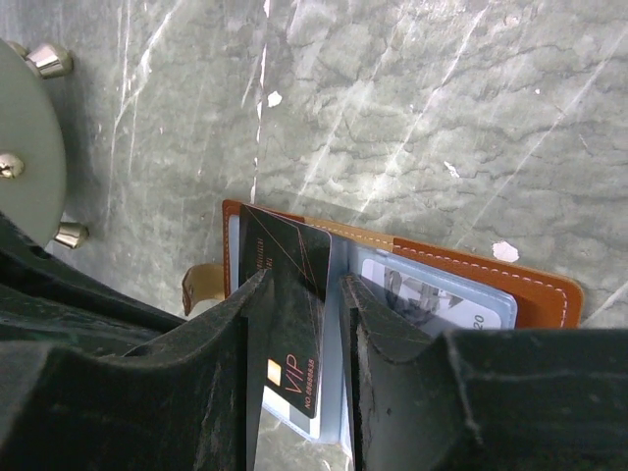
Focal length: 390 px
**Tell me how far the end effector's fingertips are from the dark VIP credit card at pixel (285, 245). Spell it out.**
two centimetres

